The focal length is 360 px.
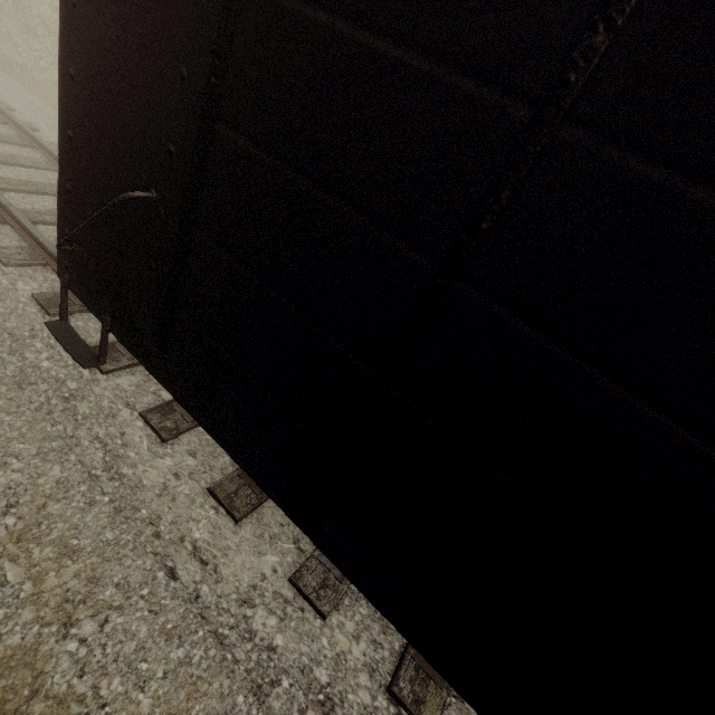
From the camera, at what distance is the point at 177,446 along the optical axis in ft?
11.1

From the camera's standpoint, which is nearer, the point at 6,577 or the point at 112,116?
the point at 112,116

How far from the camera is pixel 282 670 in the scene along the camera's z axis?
2504 millimetres

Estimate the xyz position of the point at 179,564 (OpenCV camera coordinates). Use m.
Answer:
(-1.37, 1.59, 2.75)

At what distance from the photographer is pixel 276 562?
2977mm

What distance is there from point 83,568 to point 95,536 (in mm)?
222

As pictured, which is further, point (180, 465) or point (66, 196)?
point (180, 465)

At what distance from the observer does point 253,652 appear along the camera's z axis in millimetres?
2533

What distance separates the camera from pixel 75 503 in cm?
281

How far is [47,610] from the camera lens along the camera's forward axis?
229 cm

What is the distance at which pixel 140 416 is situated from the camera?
11.4 feet

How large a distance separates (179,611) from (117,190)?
286 cm

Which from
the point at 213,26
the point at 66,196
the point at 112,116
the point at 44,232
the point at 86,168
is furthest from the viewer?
the point at 44,232

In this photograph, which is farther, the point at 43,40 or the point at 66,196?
the point at 43,40

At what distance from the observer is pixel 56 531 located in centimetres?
262

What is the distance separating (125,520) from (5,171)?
21.5ft

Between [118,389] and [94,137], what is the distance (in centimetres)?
236

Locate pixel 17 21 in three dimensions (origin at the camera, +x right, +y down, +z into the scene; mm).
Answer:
(-10616, -10476, 11156)

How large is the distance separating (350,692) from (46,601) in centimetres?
213

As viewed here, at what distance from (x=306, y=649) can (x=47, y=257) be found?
17.4 ft

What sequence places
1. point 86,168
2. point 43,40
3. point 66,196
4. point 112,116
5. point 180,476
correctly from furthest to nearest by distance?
1. point 43,40
2. point 180,476
3. point 66,196
4. point 86,168
5. point 112,116

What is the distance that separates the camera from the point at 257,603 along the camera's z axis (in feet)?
8.89

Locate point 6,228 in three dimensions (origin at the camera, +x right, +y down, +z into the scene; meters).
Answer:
(-4.68, -1.72, 4.76)
